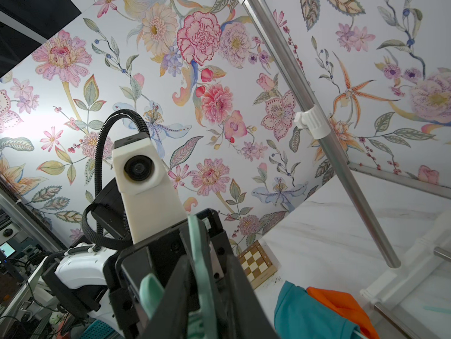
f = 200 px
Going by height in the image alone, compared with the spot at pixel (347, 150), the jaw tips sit lower.
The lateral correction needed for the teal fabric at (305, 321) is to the right.
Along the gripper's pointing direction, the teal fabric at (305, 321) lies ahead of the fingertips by 136 mm.
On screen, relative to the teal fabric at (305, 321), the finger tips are higher.
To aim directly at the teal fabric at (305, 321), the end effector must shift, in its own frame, down.
